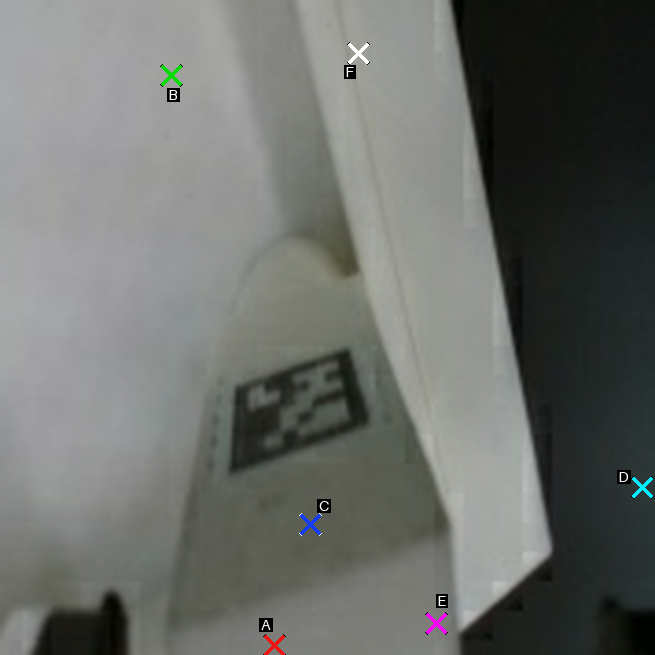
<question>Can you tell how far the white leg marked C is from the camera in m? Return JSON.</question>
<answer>{"value_m": 0.069}</answer>
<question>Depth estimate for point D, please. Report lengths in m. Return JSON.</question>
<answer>{"value_m": 0.169}</answer>
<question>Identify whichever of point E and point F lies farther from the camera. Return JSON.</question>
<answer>{"value": "point F"}</answer>
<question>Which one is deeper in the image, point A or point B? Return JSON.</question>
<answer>{"value": "point B"}</answer>
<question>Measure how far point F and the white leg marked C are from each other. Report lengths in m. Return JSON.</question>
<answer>{"value_m": 0.062}</answer>
